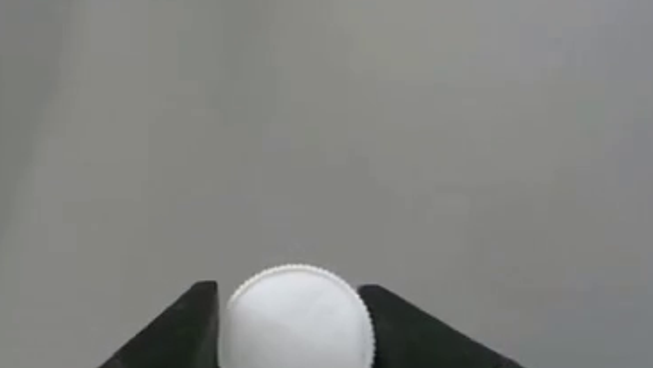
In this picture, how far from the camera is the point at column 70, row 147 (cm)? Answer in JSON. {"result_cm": 17.5}
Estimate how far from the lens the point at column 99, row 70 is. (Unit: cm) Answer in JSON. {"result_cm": 18.9}
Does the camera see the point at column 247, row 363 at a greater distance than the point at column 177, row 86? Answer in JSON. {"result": false}
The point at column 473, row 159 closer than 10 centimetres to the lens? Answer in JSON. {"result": false}
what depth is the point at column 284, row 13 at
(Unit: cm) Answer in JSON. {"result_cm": 20.3}
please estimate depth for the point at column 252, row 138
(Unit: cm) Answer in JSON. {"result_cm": 17.9}
